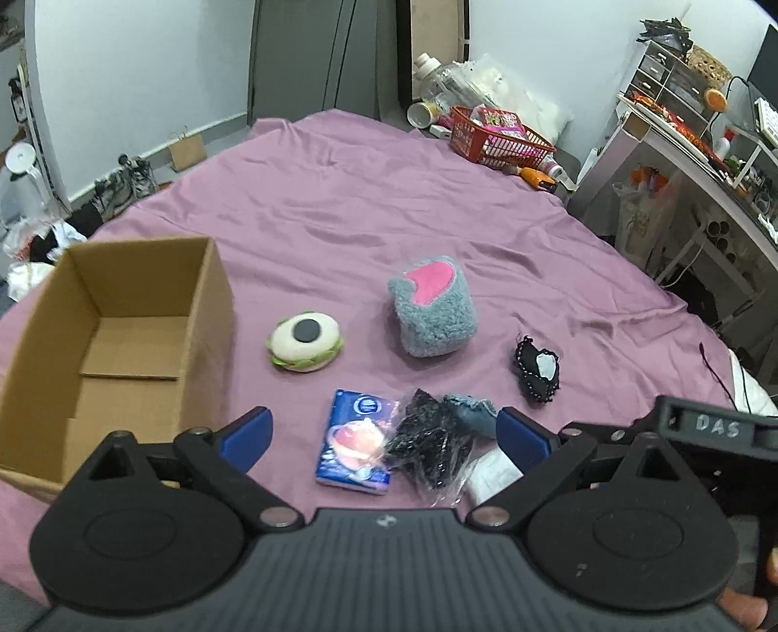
The real-world distance between the blue printed tissue packet @ x=353, y=445 and the open brown cardboard box @ x=146, y=301 is approximately 228 mm.
The span of the pink heart from edge to edge is 63 mm.
Of the two, the pink heart and the mauve bedsheet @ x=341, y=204, the one nearest the camera is the pink heart.
